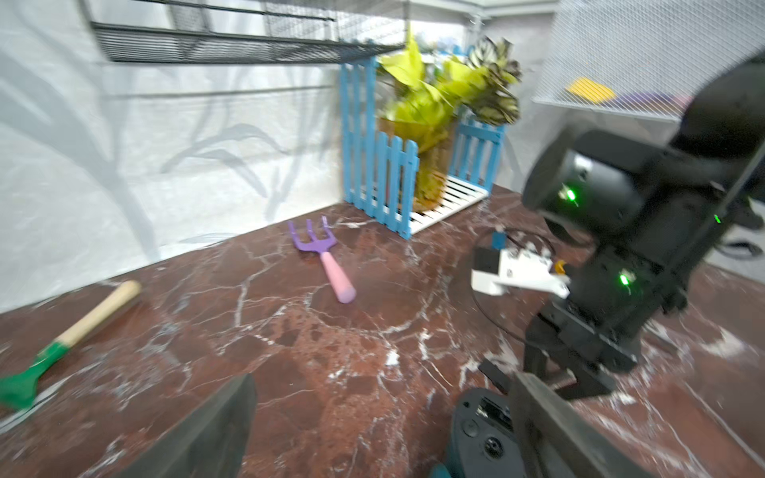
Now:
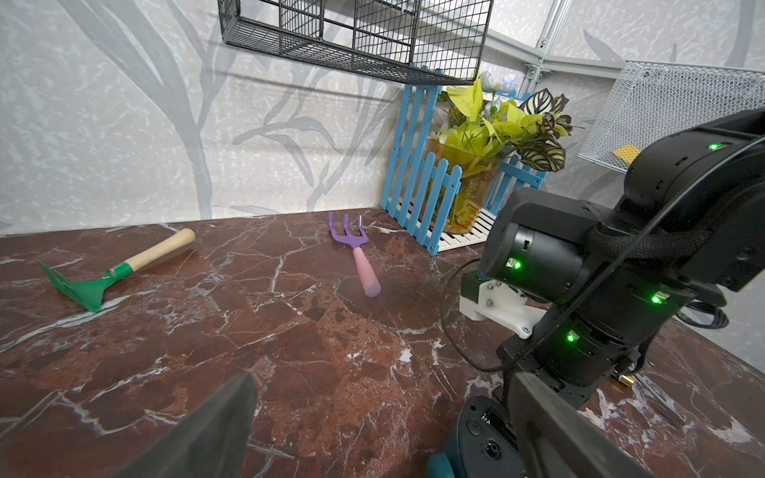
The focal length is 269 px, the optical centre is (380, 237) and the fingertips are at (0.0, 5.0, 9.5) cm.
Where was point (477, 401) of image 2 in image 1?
[470, 396]
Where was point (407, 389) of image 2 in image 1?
[398, 395]
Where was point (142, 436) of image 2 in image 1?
out of view
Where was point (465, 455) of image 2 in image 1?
[464, 464]
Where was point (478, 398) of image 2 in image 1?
[471, 392]
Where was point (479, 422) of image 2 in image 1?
[475, 418]
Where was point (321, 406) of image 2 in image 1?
[307, 443]
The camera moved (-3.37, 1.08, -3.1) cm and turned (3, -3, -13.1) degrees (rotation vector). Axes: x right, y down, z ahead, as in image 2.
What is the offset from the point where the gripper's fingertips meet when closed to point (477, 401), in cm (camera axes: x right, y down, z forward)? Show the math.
In image 1: (470, 396)
Lens distortion: small
With the camera's turn undone = (470, 396) rotated by (-3, 3, 13.1) degrees = (447, 437)
Parallax in y = 437 - 401 = 36 px
Pixels from centre = 437 - 237 = 200 px
Depth = (focal length * move down - pixels from centre * move ahead) / parallax = (269 * 1.08 - 200 * (-3.1)) / 36 = (290.52 - (-620)) / 36 = 910.52 / 36 = 25.3 cm
Right of the camera ≈ 9.1 cm
Down from the camera ≈ 14.5 cm
From the fingertips = (right, down, depth) - fingertips = (9.1, 14.5, 25.3) - (0.0, 5.0, 9.5) = (9.1, 9.5, 15.8) cm
Between the fingers? no
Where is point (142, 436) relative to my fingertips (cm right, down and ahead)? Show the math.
In image 1: out of view, so can't triangulate
Estimated depth ≈ 22.3 cm
Right of the camera ≈ -19.9 cm
Down from the camera ≈ 15.6 cm
From the fingertips = (right, down, depth) - fingertips = (-19.9, 15.6, 22.3) - (0.0, 5.0, 9.5) = (-19.9, 10.6, 12.8) cm
Between the fingers? no
